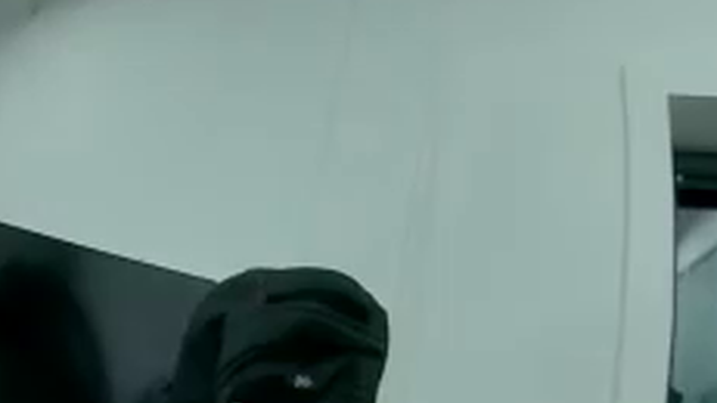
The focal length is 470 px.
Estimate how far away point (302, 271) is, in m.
0.619
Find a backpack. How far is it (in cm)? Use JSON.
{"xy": [274, 392], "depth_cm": 58.8}
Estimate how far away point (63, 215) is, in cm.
164.7
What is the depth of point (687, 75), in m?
0.996
